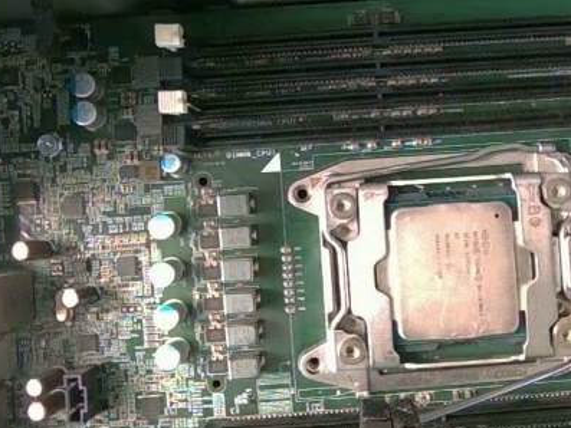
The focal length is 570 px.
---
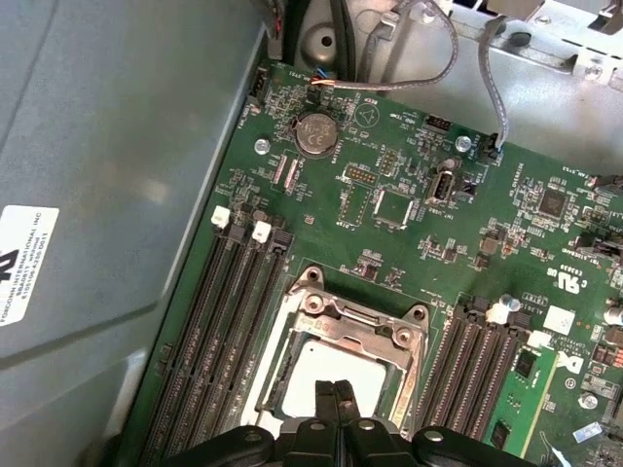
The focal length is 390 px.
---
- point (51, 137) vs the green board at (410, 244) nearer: point (51, 137)
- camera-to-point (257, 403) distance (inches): 7.5
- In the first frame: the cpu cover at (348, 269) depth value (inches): 7.1
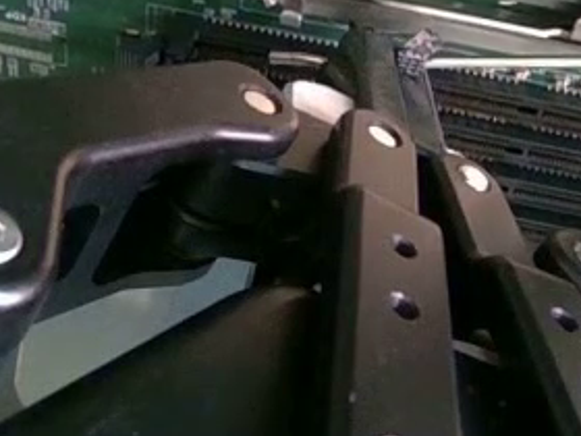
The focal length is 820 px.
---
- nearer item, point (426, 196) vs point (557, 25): point (426, 196)
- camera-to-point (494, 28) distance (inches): 6.0
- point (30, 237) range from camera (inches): 2.9
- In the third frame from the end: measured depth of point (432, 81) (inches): 7.1
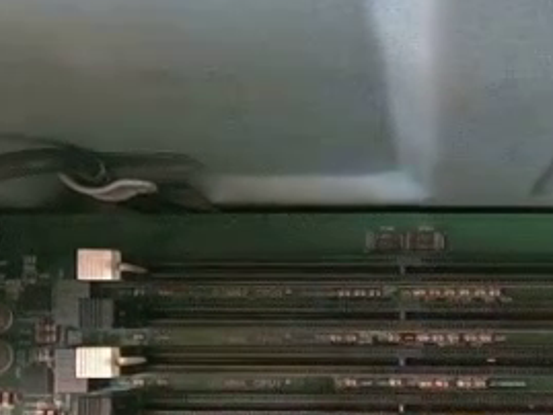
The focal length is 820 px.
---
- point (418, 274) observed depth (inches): 7.1
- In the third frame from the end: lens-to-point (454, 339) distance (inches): 7.4
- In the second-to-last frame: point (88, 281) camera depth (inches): 4.1
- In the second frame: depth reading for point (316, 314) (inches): 7.4
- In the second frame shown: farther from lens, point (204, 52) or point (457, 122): point (457, 122)
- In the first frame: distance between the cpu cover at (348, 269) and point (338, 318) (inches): 0.6
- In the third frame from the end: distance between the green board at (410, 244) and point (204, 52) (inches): 4.9
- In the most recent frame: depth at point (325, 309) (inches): 7.2
